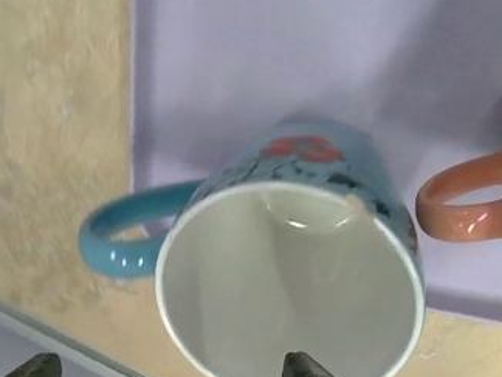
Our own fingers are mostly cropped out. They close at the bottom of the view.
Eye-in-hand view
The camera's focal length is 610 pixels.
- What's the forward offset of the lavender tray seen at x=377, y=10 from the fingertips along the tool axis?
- 146mm.
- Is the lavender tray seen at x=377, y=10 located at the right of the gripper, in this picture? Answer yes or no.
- Yes.
